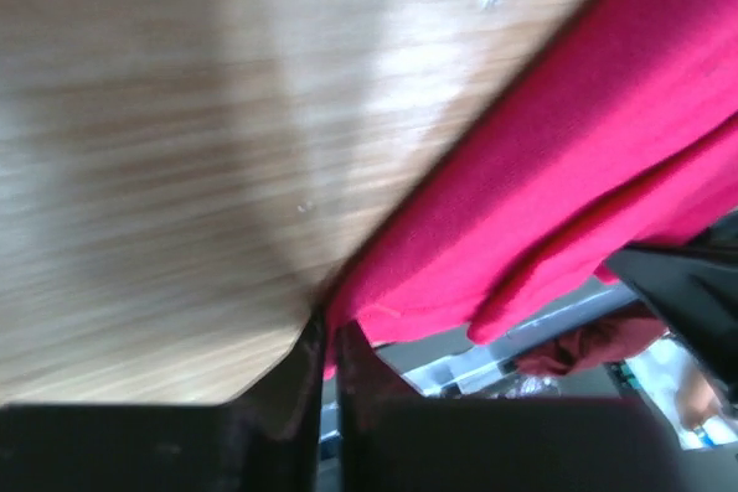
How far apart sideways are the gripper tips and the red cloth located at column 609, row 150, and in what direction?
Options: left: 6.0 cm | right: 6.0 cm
right: 6.0 cm
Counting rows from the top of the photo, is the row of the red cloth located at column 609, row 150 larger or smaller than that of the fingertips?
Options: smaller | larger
smaller
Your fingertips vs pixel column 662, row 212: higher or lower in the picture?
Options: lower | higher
lower
